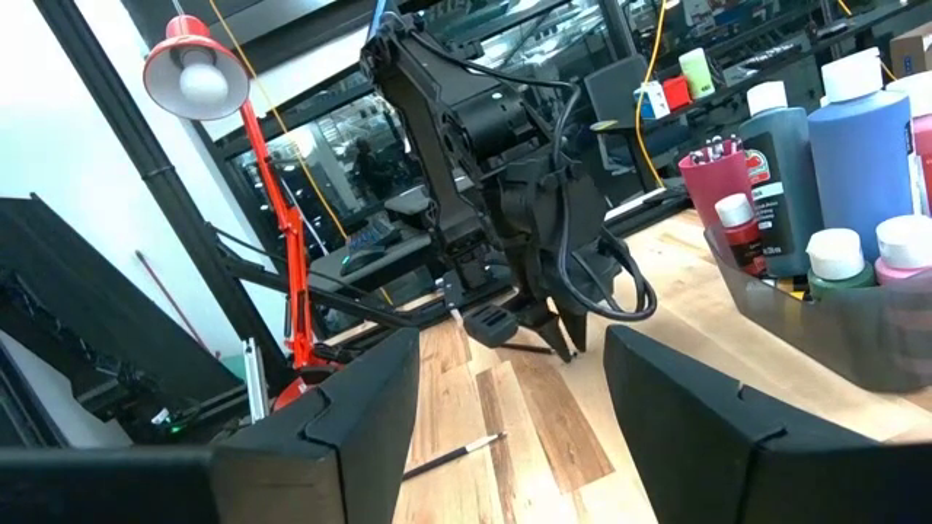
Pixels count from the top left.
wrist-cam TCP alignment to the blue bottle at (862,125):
21.9 cm to the right, then 3.3 cm up.
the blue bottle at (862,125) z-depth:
28.0 cm.
